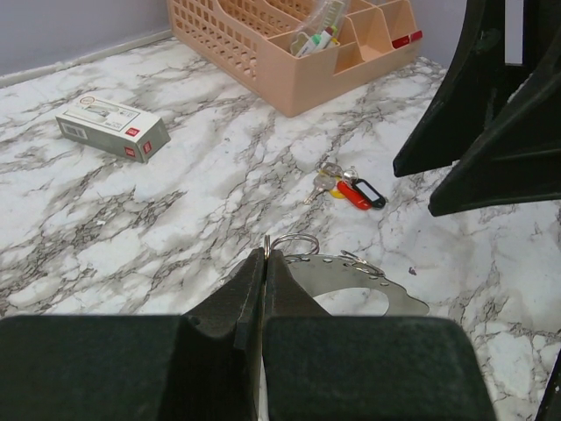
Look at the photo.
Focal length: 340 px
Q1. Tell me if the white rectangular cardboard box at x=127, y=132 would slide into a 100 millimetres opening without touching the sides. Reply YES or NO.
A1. YES

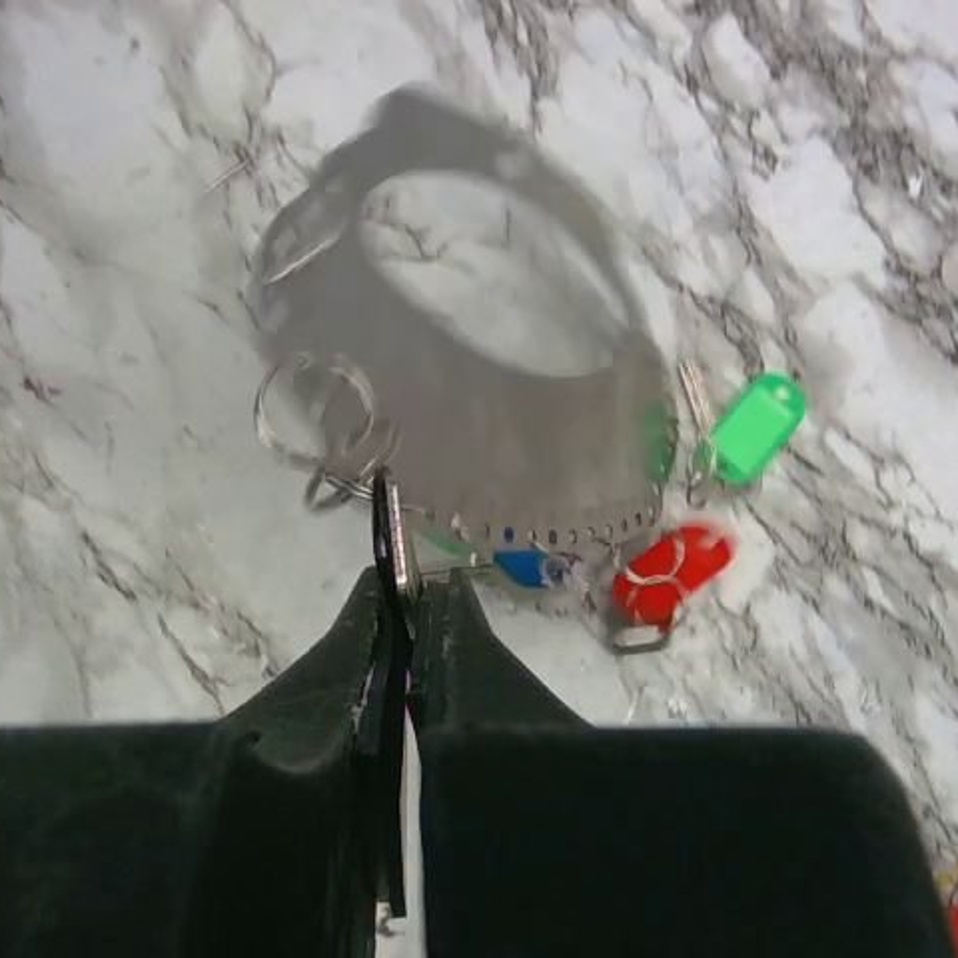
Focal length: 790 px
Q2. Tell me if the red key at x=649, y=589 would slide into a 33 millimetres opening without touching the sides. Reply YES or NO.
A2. YES

